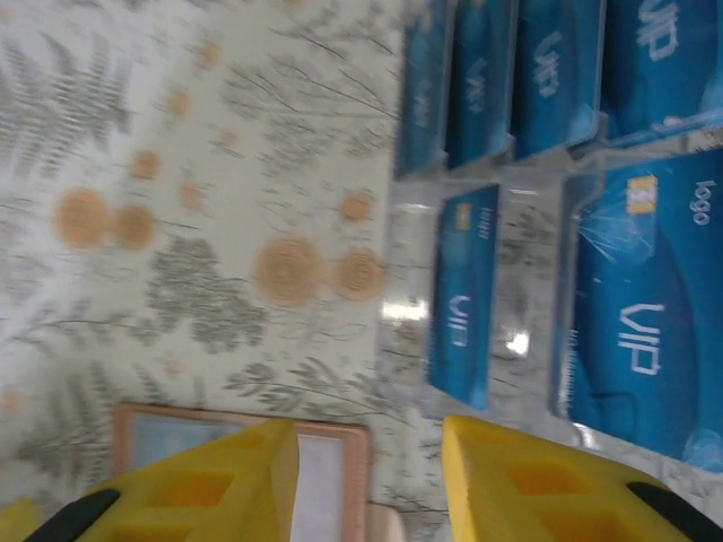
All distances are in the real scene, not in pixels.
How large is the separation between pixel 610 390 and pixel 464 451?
0.09 metres

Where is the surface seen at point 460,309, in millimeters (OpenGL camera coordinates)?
(39, -16, -182)

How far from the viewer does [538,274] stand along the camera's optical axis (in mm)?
225

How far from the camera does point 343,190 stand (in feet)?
0.81

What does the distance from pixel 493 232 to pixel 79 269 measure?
10.23 inches

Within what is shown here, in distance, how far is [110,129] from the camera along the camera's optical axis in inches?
11.06

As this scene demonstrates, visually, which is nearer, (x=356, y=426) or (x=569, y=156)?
(x=569, y=156)

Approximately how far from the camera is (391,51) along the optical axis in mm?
245

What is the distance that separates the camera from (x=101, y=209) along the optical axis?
0.918 ft

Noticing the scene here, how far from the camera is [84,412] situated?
10.91 inches

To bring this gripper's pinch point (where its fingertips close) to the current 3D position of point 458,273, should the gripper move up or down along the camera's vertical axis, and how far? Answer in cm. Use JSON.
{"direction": "up", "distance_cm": 3.4}

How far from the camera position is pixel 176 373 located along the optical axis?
26.5 cm

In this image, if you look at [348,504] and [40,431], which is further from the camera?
[40,431]

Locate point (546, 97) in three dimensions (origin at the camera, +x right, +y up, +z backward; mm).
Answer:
(65, 62, -157)

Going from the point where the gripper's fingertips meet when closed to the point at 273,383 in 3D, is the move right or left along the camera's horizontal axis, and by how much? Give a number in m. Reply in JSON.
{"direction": "left", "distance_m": 0.053}

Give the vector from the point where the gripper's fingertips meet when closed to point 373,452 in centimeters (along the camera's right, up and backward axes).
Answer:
(0.3, -6.3, -14.5)

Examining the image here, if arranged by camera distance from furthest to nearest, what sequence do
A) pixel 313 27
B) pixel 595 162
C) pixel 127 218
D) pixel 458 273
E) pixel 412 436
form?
1. pixel 127 218
2. pixel 313 27
3. pixel 412 436
4. pixel 458 273
5. pixel 595 162

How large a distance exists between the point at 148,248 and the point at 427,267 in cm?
17.2

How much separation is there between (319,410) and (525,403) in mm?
110

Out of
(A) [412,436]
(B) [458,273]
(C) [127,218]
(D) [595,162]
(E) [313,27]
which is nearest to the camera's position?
(D) [595,162]

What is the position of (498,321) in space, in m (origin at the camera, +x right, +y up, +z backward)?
(0.069, -0.026, -0.227)

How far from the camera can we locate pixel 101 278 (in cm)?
27.8

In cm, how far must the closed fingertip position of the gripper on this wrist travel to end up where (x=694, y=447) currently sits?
9.0

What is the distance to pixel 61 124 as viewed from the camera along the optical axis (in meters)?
0.29

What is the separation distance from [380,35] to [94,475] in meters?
0.32

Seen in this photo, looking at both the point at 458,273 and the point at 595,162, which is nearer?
the point at 595,162

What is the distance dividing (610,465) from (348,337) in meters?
0.18
